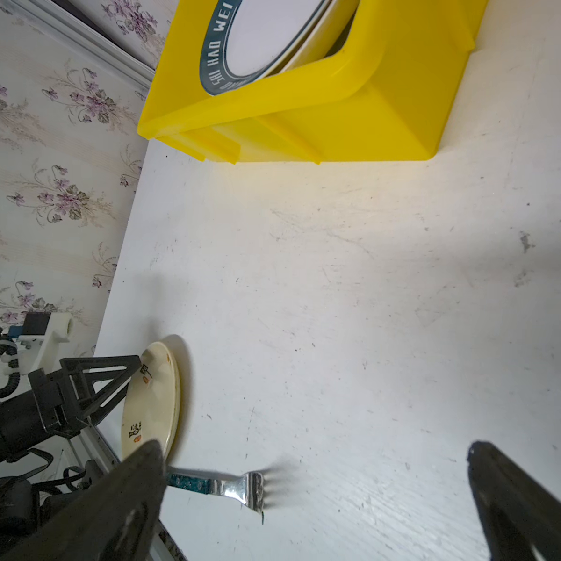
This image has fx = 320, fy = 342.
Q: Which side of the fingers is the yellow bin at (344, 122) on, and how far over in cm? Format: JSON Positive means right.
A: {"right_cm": 2.1}
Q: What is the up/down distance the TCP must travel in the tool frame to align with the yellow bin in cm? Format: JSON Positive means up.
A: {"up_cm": 8.1}
